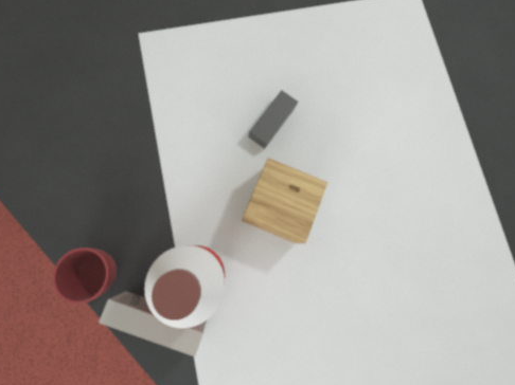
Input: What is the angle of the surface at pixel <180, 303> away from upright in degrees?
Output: 90
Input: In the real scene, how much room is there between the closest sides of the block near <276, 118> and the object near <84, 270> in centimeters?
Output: 19
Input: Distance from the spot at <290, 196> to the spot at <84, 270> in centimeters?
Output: 22
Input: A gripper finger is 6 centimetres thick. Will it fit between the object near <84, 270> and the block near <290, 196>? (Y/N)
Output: Y.
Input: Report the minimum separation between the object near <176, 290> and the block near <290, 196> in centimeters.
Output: 4
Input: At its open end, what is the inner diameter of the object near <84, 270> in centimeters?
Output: 4
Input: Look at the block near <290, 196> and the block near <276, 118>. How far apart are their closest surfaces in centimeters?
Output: 2
